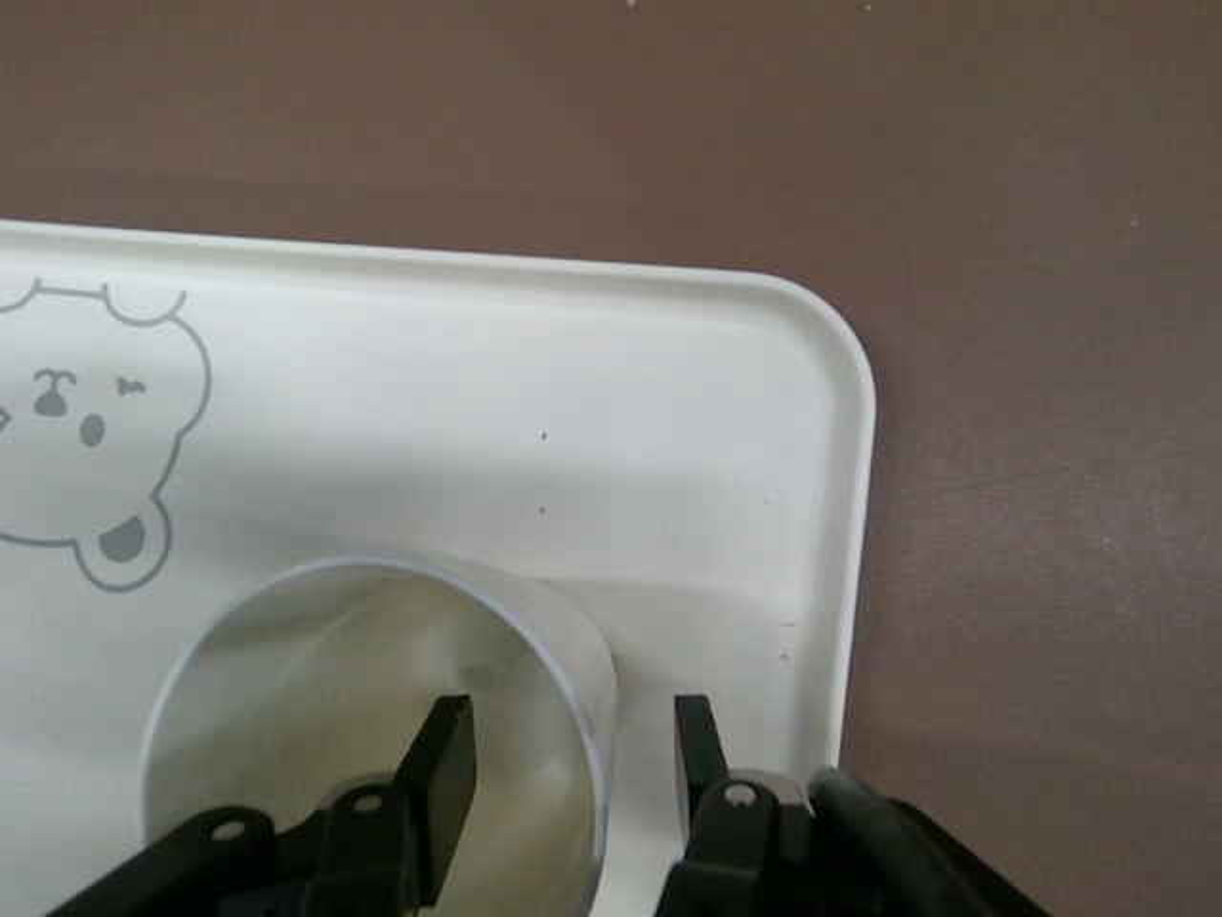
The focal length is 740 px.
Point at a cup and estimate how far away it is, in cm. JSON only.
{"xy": [308, 688], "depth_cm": 16.0}
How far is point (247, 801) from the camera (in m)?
0.141
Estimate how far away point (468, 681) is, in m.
0.191
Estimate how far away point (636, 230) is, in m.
0.203
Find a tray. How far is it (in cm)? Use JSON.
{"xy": [638, 438], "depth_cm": 19.5}
